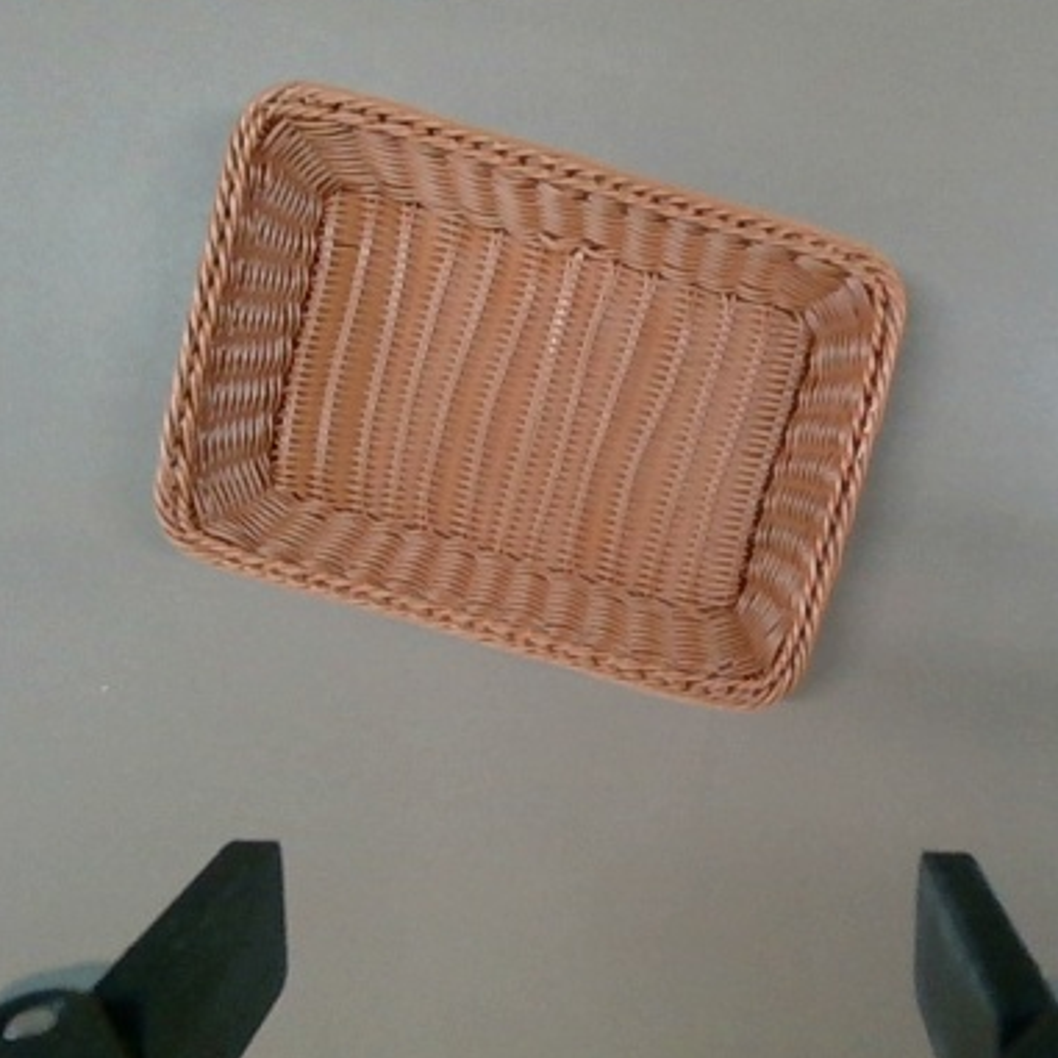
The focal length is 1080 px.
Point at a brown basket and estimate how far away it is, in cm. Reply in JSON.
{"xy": [523, 395], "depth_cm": 59.5}
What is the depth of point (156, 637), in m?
0.611
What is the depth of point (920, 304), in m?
0.595
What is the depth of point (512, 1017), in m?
0.637
